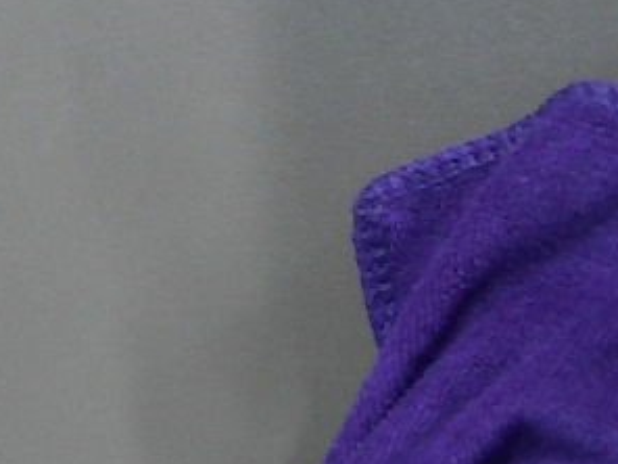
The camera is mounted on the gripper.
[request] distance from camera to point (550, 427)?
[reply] roughly 0.16 m
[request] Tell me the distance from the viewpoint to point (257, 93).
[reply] roughly 0.19 m
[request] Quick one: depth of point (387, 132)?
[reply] roughly 0.19 m
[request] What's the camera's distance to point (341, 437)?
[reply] roughly 0.18 m
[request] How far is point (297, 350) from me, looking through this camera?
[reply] roughly 0.19 m
